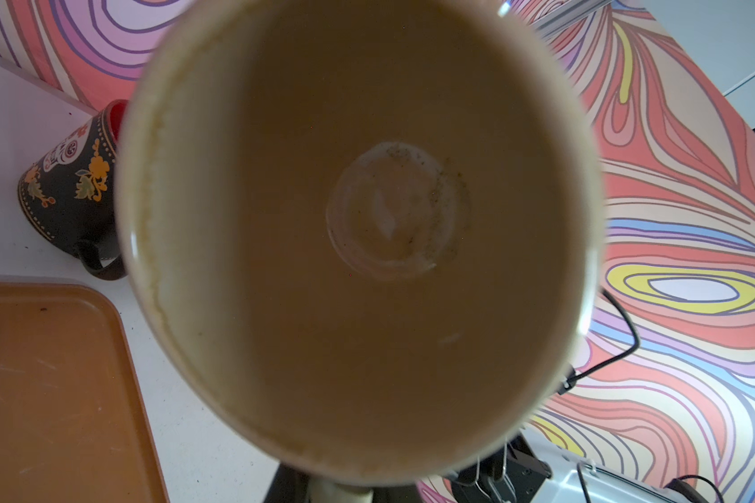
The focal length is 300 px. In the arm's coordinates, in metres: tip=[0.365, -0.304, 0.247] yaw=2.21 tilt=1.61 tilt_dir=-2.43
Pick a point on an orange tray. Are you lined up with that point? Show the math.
Orange tray: pixel (31, 452)
Going straight down, the gripper lands: below the picture
Gap right in the picture ≈ -0.009 m
Gap up in the picture ≈ 0.077 m
Picture right, in the arm's axes = (cos(yaw), sin(yaw)) = (cos(2.21), sin(2.21)) = (-0.597, 0.803)
Picture up, in the arm's axes = (-sin(yaw), cos(yaw)) = (-0.803, -0.597)
Move = gap right × picture right + gap up × picture up = -0.009 × (-0.597, 0.803) + 0.077 × (-0.803, -0.597) = (-0.056, -0.053) m
Goal = tip + move = (0.365, -0.304) + (-0.056, -0.053) = (0.309, -0.357) m
Distance to move = √((-0.056)² + (-0.053)²) = 0.077 m
Lined up (within 0.02 m)? 0.077 ≥ 0.02, so no
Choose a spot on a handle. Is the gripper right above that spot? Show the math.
Handle: pixel (91, 253)
Going straight down, the gripper lands: below the picture
Gap right in the picture ≈ -0.097 m
Gap up in the picture ≈ 0.186 m
Picture right, in the arm's axes = (cos(yaw), sin(yaw)) = (cos(2.21), sin(2.21)) = (-0.597, 0.803)
Picture up, in the arm's axes = (-sin(yaw), cos(yaw)) = (-0.803, -0.597)
Move = gap right × picture right + gap up × picture up = -0.097 × (-0.597, 0.803) + 0.186 × (-0.803, -0.597) = (-0.091, -0.189) m
Goal = tip + move = (0.365, -0.304) + (-0.091, -0.189) = (0.274, -0.493) m
Distance to move = √((-0.091)² + (-0.189)²) = 0.210 m
Lined up (within 0.02 m)? 0.210 ≥ 0.02, so no
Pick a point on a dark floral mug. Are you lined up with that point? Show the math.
Dark floral mug: pixel (67, 184)
Going straight down, the gripper lands: below the picture
Gap right in the picture ≈ -0.147 m
Gap up in the picture ≈ 0.184 m
Picture right, in the arm's axes = (cos(yaw), sin(yaw)) = (cos(2.21), sin(2.21)) = (-0.597, 0.803)
Picture up, in the arm's axes = (-sin(yaw), cos(yaw)) = (-0.803, -0.597)
Move = gap right × picture right + gap up × picture up = -0.147 × (-0.597, 0.803) + 0.184 × (-0.803, -0.597) = (-0.060, -0.228) m
Goal = tip + move = (0.365, -0.304) + (-0.060, -0.228) = (0.305, -0.532) m
Distance to move = √((-0.060)² + (-0.228)²) = 0.236 m
Lined up (within 0.02 m)? 0.236 ≥ 0.02, so no
